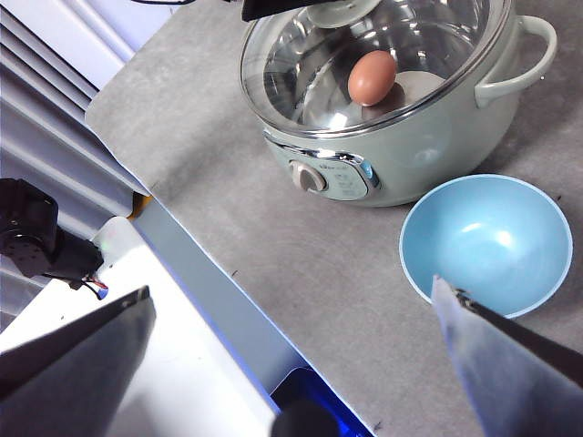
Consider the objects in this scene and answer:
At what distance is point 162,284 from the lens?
51.3 cm

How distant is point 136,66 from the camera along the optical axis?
0.781 metres

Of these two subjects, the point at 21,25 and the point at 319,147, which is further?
the point at 21,25

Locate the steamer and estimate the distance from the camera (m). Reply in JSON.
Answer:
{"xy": [401, 147], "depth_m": 0.318}

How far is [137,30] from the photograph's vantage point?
134.0 centimetres

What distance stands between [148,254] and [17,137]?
106.1 centimetres

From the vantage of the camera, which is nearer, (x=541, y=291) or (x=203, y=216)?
(x=541, y=291)

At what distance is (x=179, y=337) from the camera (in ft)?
1.535

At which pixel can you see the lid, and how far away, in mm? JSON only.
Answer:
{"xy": [301, 64], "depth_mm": 451}

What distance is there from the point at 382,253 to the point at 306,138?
0.143 m

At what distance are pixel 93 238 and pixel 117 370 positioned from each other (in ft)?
1.848

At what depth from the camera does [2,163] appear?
1.301 meters

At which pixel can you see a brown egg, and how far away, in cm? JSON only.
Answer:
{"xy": [373, 76], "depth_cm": 39.5}

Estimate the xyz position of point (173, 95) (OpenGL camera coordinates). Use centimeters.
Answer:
(-20.7, 20.3, -68.3)

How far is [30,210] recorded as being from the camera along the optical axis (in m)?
0.445

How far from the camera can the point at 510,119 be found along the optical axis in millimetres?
363

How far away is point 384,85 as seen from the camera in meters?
0.400

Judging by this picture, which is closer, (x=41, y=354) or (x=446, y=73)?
(x=41, y=354)

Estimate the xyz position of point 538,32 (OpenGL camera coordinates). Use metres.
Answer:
(0.175, 0.135, -0.300)

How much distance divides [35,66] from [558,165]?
4.605 feet
